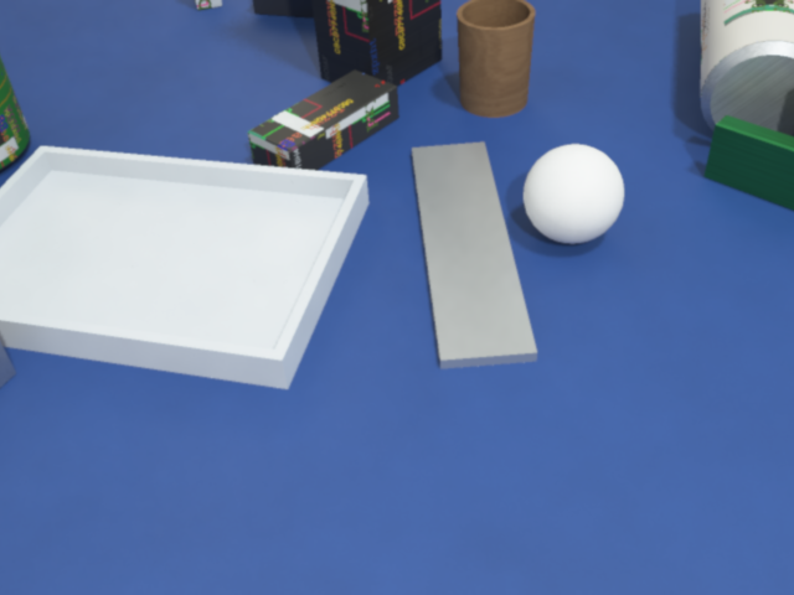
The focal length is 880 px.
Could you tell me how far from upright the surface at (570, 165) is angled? 69 deg
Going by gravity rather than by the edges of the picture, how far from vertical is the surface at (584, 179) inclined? 52 deg
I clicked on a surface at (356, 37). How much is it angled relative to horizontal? 90 deg
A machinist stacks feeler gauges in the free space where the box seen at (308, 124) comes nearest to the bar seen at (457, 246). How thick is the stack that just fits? 0.03 m
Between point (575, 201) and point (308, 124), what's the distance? 0.14 m
